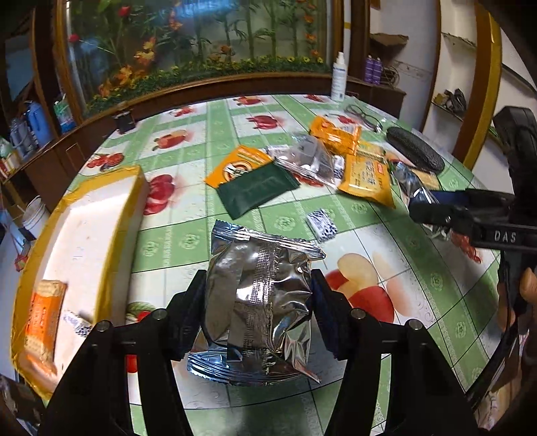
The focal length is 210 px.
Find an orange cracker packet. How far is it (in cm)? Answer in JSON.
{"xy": [243, 159], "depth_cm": 27.8}
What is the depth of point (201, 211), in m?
0.236
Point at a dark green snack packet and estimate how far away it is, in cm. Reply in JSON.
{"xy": [248, 191], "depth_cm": 24.0}
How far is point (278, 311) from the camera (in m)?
0.092
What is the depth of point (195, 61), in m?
0.936
